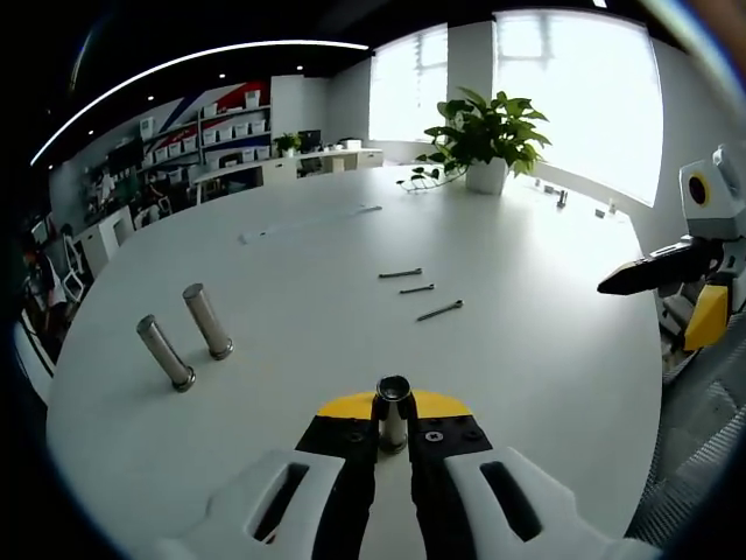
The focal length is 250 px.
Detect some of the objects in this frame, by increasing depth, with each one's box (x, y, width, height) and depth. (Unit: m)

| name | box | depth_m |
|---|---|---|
| green potted plant | [410, 88, 141, 107] | 0.597 |
| white cabinet | [261, 159, 36, 27] | 2.497 |
| green potted plant | [274, 133, 27, 25] | 2.693 |
| white cabinet | [357, 152, 26, 16] | 2.908 |
| white storage bin | [245, 90, 15, 18] | 3.272 |
| white storage bin | [218, 125, 15, 16] | 3.368 |
| white storage bin | [234, 123, 14, 15] | 3.559 |
| white storage bin | [252, 119, 14, 15] | 3.753 |
| white storage bin | [241, 147, 15, 16] | 3.974 |

